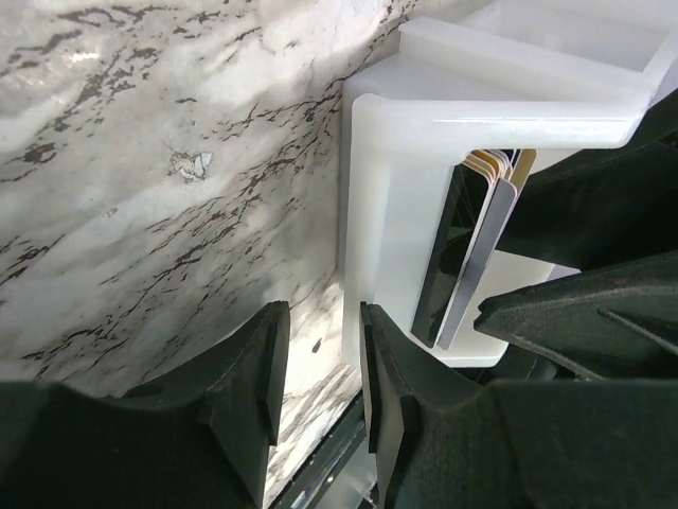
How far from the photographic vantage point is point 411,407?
0.209 ft

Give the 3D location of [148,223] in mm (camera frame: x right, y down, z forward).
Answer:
(-44, -8, 95)

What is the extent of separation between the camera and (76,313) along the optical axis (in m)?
0.090

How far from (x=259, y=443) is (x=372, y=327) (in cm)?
4.4

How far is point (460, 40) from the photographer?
0.127 meters

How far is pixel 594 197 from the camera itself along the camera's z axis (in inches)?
6.17

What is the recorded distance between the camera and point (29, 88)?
6.4 centimetres

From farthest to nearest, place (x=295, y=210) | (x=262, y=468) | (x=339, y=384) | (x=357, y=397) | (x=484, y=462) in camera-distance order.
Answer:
1. (x=357, y=397)
2. (x=339, y=384)
3. (x=295, y=210)
4. (x=262, y=468)
5. (x=484, y=462)

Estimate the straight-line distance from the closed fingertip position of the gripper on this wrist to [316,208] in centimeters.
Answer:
3.8

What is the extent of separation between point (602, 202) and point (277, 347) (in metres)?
0.133

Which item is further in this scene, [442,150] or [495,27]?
[495,27]

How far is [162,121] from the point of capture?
0.085 m

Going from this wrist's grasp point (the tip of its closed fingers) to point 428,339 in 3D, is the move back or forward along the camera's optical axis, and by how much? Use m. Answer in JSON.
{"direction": "forward", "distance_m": 0.019}

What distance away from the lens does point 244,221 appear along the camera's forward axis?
122 mm

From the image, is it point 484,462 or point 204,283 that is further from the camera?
point 204,283

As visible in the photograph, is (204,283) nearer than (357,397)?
Yes

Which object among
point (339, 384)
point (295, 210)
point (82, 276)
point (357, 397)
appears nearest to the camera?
point (82, 276)

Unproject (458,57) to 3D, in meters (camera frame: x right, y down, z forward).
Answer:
(0.035, -0.061, 0.124)

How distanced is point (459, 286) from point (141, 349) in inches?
3.97

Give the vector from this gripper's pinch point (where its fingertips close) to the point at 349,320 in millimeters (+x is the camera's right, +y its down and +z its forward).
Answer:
(9, 4, 8)

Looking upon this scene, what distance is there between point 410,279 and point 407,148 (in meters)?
0.055

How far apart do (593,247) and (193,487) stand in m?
0.178

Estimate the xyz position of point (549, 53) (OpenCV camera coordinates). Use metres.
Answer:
(0.059, -0.059, 0.117)

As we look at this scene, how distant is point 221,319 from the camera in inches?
5.39

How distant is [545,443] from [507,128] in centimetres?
8.5

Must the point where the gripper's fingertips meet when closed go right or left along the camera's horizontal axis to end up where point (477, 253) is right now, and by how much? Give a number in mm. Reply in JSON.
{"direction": "right", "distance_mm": 50}

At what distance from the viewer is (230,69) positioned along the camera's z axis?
0.305 feet
